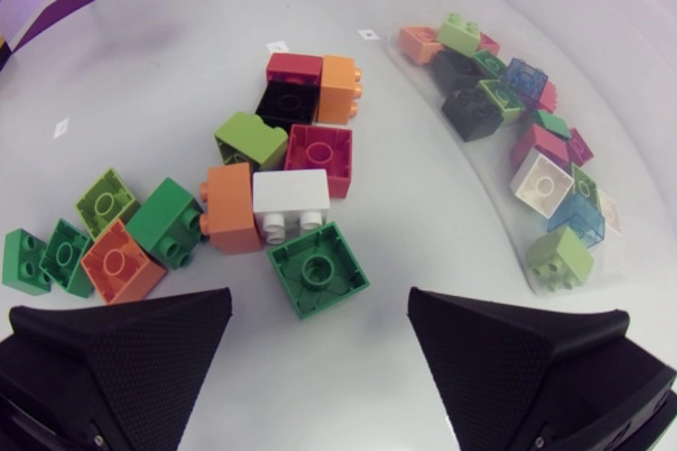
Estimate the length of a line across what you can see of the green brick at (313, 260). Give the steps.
Actual size ≈ 3.2 cm
Edge pixels: (301, 236), (335, 302)
Size in pixels = √((335 − 301)² + (302 − 236)²) = 74 px
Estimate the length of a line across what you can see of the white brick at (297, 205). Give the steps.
Actual size ≈ 3.1 cm
Edge pixels: (253, 208), (329, 204)
Size in pixels = √((329 − 253)² + (208 − 204)²) = 76 px
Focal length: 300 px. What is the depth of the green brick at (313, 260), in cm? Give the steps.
Depth = focal length × actual size ÷ size in pixels = 300 × 3.2 ÷ 74 = 13.0 cm
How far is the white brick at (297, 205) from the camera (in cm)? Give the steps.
Depth = focal length × actual size ÷ size in pixels = 300 × 3.1 ÷ 76 = 12.2 cm
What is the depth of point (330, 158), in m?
0.143
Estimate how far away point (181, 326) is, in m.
0.068
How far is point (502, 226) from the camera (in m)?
0.160
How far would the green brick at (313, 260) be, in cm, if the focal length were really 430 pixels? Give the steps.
Depth = focal length × actual size ÷ size in pixels = 430 × 3.2 ÷ 74 = 18.6 cm
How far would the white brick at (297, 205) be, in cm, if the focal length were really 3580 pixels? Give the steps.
Depth = focal length × actual size ÷ size in pixels = 3580 × 3.1 ÷ 76 = 146.0 cm
